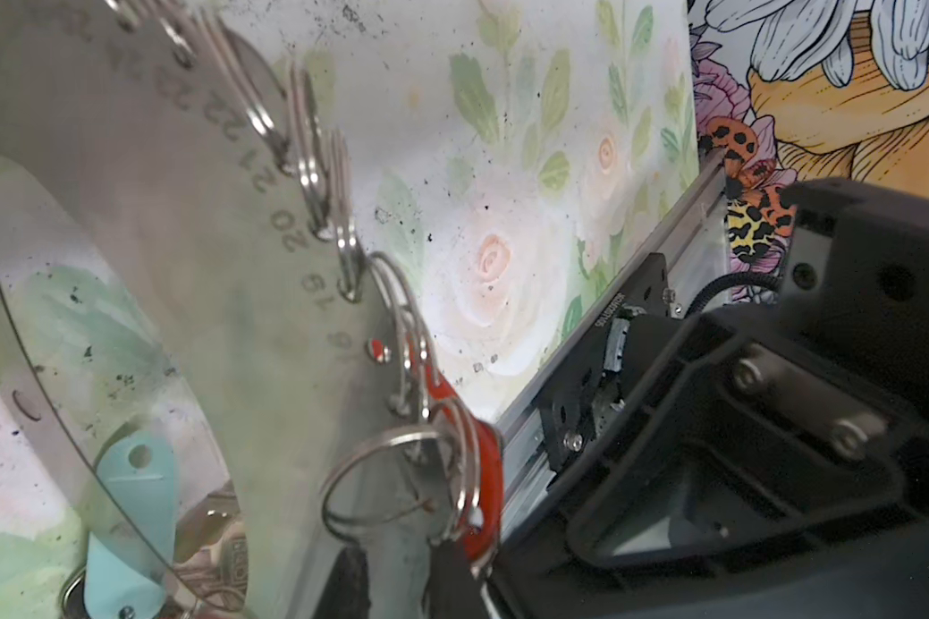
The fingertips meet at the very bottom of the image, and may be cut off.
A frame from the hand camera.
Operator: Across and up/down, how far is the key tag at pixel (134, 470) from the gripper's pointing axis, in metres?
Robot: Left: 0.073 metres / down: 0.042 metres.
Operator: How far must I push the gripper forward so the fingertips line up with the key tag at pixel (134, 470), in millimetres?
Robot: 63 millimetres.
